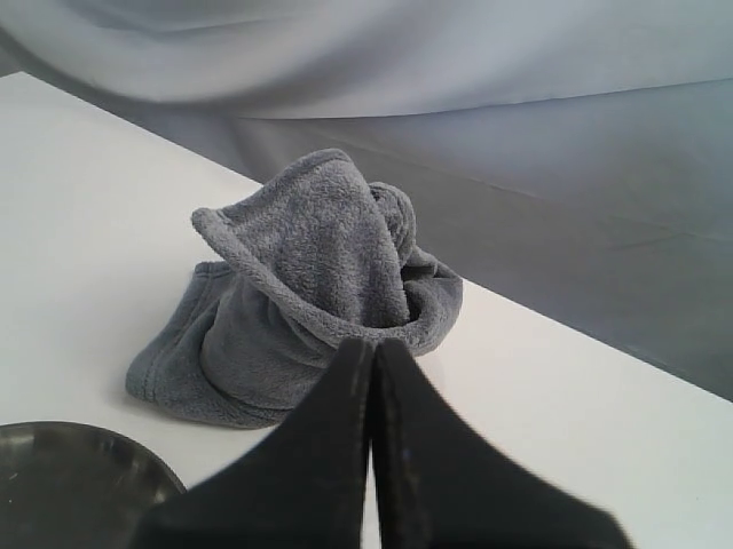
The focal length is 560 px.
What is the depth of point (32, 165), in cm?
67.5
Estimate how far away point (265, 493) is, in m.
0.060
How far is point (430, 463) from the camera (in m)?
0.070
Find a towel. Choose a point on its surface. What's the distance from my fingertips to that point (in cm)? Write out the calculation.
Where the fingertips would meet: at (373, 409), depth: about 12.0 cm
Towel: at (304, 287), depth: about 37.5 cm
Ahead = object depth - fingertip depth = 37.5 - 12.0 = 25.5 cm
Right of the fingertips: about -4.3 cm
Down from the fingertips: about -1.0 cm
Distance = sqrt(ahead^2 + right^2 + down^2) = sqrt(25.5^2 + (-4.3)^2 + (-1.0)^2) = 25.9 cm
